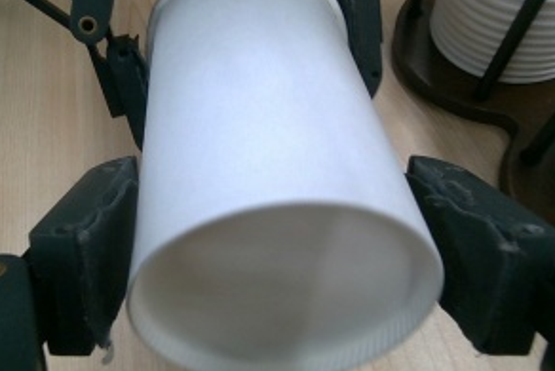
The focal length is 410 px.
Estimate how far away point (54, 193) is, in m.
0.230
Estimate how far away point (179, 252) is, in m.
0.062
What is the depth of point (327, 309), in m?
0.073
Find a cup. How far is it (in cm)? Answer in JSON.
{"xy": [265, 151], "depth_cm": 6.2}
